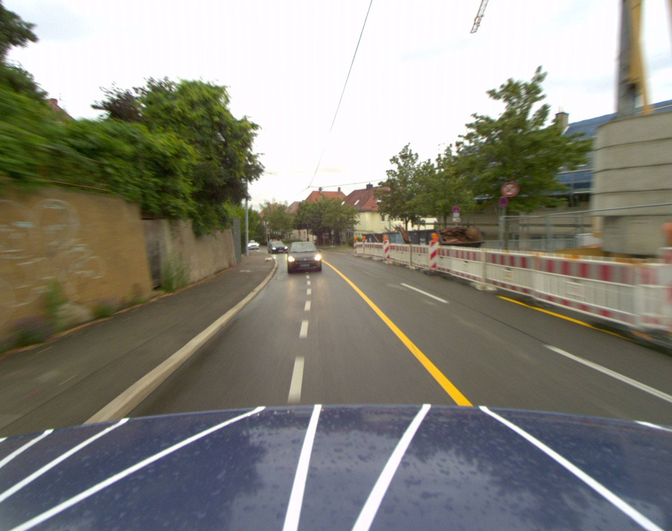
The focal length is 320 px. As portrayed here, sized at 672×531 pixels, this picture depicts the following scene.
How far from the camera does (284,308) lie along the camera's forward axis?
26.0 ft

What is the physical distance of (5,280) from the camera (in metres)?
4.19

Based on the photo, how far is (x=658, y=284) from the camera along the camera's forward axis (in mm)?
4749

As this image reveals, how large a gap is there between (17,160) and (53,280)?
6.13 ft

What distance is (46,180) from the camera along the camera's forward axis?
5388 mm

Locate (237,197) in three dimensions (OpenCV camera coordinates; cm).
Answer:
(-376, -256, 1174)

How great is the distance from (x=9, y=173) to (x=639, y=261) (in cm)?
1321

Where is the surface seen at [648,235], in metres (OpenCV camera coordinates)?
(7.41, -0.74, 8.09)

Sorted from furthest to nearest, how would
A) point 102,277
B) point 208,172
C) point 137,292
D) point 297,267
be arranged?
point 297,267 > point 208,172 > point 137,292 > point 102,277

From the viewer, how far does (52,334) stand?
4.79m

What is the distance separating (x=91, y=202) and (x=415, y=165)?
910 inches

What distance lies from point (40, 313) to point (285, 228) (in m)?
61.3

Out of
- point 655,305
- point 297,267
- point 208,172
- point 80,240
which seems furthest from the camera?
point 297,267

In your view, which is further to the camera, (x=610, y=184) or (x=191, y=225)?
(x=191, y=225)

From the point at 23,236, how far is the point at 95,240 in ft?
4.89

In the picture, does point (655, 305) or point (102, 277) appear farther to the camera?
point (102, 277)

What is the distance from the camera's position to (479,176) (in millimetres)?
12740

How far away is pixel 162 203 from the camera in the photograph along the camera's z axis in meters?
8.48

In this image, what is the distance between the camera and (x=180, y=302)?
8.18m

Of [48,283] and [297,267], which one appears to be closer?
[48,283]

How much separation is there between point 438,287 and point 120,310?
28.2 ft

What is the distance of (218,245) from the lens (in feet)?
47.6

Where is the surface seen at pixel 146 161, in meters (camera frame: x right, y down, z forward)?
(-4.75, -2.59, 7.61)
